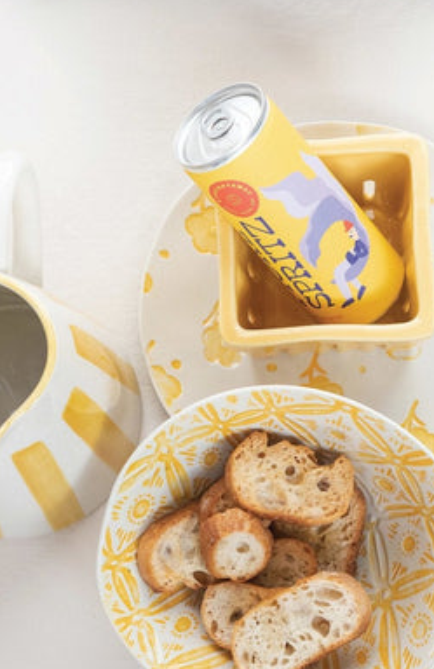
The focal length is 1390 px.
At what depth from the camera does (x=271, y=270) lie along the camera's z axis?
805mm

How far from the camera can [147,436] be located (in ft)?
2.76

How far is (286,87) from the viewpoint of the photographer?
0.88 m

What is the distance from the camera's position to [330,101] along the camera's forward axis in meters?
0.88

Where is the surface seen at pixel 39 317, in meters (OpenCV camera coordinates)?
(-0.10, -0.01, 0.76)

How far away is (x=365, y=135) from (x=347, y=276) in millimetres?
126

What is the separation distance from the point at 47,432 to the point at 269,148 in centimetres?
19

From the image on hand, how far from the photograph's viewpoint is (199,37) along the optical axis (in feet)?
2.89

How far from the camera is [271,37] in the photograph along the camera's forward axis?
2.88 feet

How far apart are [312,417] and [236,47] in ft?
0.85

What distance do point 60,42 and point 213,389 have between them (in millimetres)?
245

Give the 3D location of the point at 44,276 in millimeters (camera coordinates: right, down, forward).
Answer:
(-111, -38, 899)

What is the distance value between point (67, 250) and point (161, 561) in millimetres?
218

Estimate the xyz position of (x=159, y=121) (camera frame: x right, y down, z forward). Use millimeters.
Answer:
(-37, -137, 885)

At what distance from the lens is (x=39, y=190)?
84 cm

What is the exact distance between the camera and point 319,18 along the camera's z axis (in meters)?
0.88

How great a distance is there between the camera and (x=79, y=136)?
0.89 m

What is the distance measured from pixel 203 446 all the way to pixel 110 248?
0.55 feet
